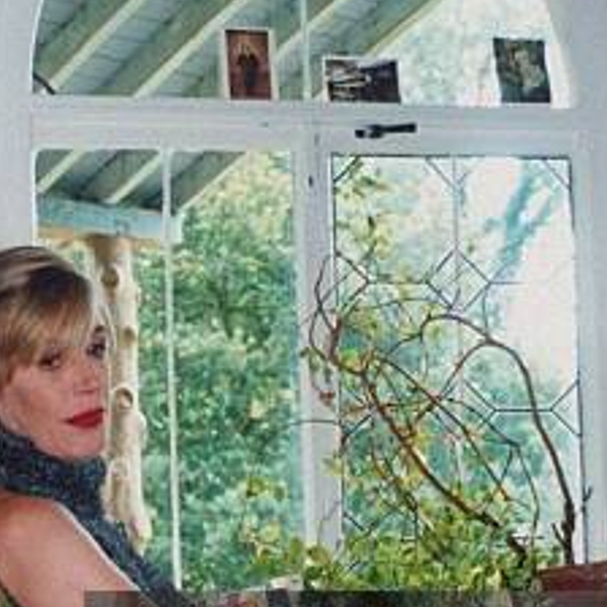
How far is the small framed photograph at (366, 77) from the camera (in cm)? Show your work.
Opposite edges: (323, 80), (399, 80)
Actual span ~ 15.4 cm
Span in the image = 399 - 323 = 76 px
Focal length ~ 1670 px
Depth = focal length * actual span / span in the image = 1670 * 15.4 / 76 = 338.4 cm
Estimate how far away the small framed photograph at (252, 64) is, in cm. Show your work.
Opposite edges: (249, 28), (249, 101)
Actual span ~ 14.7 cm
Span in the image = 101 - 28 = 73 px
Depth = focal length * actual span / span in the image = 1670 * 14.7 / 73 = 336.3 cm
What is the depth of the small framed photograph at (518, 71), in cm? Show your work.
Opposite edges: (522, 37), (522, 104)
Actual span ~ 13.9 cm
Span in the image = 104 - 37 = 67 px
Depth = focal length * actual span / span in the image = 1670 * 13.9 / 67 = 346.5 cm
